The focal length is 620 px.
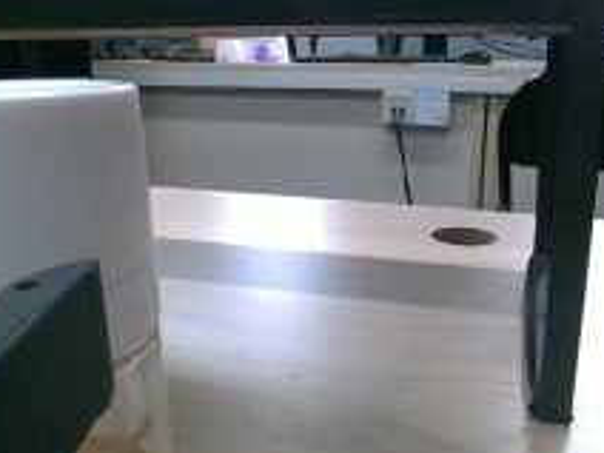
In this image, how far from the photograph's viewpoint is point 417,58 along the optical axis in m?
1.795

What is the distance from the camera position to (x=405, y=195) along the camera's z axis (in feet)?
5.454

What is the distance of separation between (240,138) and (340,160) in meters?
0.297

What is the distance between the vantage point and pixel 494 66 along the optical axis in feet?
5.119

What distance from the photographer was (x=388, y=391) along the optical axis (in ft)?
0.920

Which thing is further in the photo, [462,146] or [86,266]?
[462,146]

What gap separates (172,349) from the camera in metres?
0.325

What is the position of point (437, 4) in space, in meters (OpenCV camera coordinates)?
(0.048, -0.078, 0.217)

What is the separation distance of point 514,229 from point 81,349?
50.5 centimetres

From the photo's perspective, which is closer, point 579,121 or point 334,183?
point 579,121

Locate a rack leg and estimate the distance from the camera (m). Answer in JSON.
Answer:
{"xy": [568, 172], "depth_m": 0.233}

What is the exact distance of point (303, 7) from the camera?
0.756 ft

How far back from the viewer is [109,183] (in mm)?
121

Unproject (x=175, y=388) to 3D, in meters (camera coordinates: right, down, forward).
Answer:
(-0.058, 0.075, 0.286)

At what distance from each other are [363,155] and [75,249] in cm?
157.9

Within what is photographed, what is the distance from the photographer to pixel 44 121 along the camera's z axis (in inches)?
4.22

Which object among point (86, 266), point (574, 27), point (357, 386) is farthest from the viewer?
point (357, 386)

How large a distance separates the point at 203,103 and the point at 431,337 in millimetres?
1546
